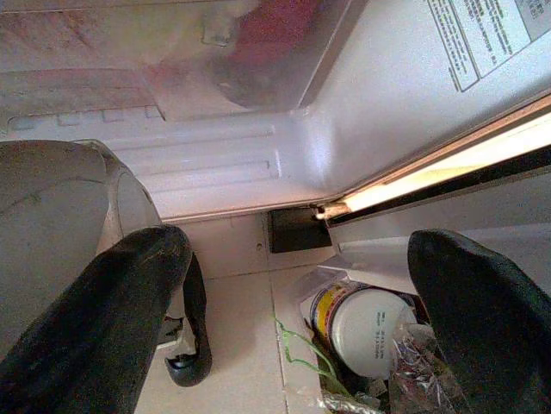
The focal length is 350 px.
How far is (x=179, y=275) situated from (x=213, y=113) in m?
0.37

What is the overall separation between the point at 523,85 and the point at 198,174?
36.1 cm

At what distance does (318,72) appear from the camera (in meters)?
0.37

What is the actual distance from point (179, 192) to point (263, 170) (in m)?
0.11

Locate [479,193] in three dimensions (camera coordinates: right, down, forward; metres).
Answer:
(0.125, -0.005, 0.211)

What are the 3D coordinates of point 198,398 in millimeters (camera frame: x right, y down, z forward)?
(-126, 322, 571)

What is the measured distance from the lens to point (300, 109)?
1.503ft

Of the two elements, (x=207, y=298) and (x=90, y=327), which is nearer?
(x=90, y=327)

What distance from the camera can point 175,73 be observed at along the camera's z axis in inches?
13.91

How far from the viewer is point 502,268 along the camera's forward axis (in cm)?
7.1

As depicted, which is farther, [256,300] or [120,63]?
[256,300]

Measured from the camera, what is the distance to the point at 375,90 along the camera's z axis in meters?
0.30

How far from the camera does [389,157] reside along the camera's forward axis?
308mm

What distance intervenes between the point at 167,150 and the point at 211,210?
0.09 metres

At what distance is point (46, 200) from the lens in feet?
0.40

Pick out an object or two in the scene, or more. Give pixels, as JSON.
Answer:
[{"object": "white-lidded jar", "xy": [361, 323]}]

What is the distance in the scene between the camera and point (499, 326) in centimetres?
6.8

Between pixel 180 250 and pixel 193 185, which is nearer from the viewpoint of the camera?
pixel 180 250
